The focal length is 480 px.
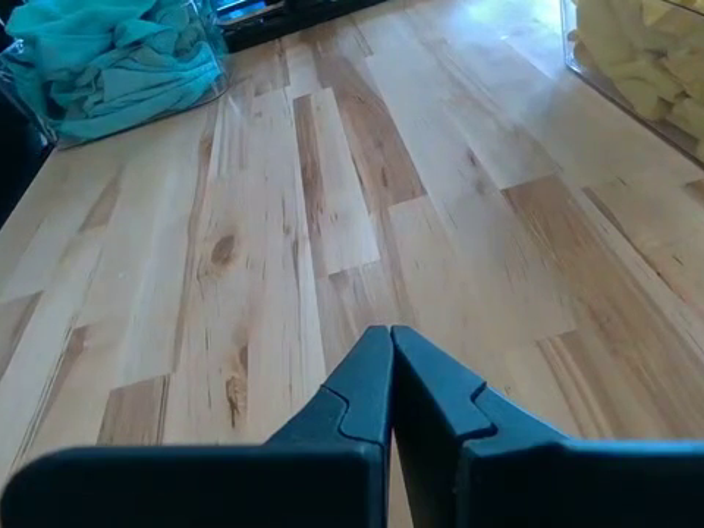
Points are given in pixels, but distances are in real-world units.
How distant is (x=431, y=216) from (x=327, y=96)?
0.786 ft

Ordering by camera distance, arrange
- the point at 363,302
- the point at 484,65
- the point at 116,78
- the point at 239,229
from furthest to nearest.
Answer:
the point at 116,78
the point at 484,65
the point at 239,229
the point at 363,302

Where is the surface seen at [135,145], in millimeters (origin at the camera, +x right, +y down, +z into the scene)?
(-243, -132, 532)

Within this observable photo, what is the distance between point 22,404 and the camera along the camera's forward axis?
11.52 inches

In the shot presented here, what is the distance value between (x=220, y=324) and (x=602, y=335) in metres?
0.213

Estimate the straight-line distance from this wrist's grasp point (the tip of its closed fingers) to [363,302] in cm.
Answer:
17.0

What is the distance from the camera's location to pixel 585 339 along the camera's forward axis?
22.5 centimetres

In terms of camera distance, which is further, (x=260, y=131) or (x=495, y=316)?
(x=260, y=131)

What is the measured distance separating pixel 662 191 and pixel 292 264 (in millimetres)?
229

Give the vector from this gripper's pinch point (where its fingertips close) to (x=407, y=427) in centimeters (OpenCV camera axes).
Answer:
(0.0, 1.1, -2.2)

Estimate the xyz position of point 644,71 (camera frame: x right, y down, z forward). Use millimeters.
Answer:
(190, -126, 309)

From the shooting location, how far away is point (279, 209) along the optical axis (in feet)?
1.211

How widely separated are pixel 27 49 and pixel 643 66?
0.576 metres

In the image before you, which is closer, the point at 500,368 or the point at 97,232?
the point at 500,368

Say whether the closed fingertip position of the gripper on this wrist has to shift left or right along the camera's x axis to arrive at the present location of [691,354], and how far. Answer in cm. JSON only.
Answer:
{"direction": "right", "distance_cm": 13.8}

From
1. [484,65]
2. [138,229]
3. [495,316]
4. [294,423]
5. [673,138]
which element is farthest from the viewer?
[484,65]

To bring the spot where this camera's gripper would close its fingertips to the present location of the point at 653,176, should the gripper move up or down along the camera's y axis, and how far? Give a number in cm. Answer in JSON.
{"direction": "up", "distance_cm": 7.2}

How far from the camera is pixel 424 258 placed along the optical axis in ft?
0.951

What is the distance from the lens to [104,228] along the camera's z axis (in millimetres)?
421

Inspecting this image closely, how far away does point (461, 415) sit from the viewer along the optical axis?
0.217 ft

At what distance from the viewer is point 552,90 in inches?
15.25

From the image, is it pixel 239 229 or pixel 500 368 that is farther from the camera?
pixel 239 229

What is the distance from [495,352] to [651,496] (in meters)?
0.205

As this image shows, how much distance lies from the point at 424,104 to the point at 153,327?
291 mm

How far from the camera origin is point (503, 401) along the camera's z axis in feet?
0.231

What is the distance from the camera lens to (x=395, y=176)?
0.359 m

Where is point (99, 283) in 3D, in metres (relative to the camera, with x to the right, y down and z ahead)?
(-0.194, 0.015, 0.363)
